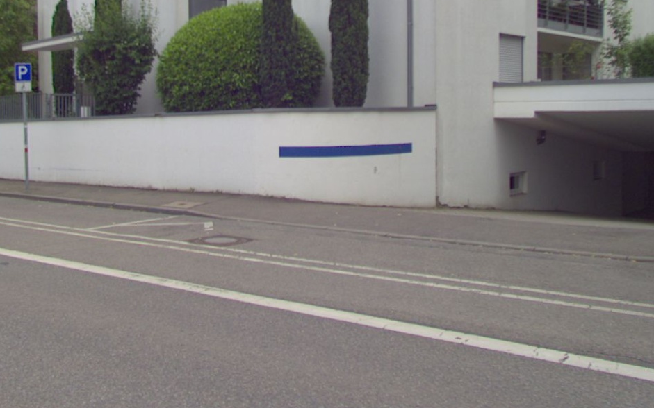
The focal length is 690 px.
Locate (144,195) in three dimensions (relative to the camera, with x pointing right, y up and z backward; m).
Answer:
(-3.85, 0.16, -14.41)

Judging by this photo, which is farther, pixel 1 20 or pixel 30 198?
pixel 1 20

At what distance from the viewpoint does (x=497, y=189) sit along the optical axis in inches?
686

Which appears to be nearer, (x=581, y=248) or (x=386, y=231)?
(x=581, y=248)

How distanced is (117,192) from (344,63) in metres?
5.73

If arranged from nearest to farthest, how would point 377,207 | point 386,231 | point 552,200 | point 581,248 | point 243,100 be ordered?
point 581,248 < point 386,231 < point 377,207 < point 243,100 < point 552,200

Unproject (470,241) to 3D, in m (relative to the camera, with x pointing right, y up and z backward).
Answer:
(1.81, -0.45, -9.31)

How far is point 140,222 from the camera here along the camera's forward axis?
1158cm

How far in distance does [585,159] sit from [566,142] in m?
1.41

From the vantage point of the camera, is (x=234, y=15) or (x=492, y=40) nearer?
(x=234, y=15)

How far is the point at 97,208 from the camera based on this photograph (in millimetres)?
13404

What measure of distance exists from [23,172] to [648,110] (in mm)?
15048

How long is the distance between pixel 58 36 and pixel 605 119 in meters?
17.2

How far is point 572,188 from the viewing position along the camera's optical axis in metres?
20.8

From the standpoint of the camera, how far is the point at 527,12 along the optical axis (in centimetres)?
1814

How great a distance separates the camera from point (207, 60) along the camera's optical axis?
14809mm

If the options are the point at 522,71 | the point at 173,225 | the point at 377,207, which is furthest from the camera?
the point at 522,71

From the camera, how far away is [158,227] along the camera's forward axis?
10.9m

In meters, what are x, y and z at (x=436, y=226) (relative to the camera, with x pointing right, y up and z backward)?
(1.55, -0.30, -10.30)

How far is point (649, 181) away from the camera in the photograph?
87.9 feet

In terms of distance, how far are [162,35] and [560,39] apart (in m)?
12.1

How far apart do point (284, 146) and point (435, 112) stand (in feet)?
12.6

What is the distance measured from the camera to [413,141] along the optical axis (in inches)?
570
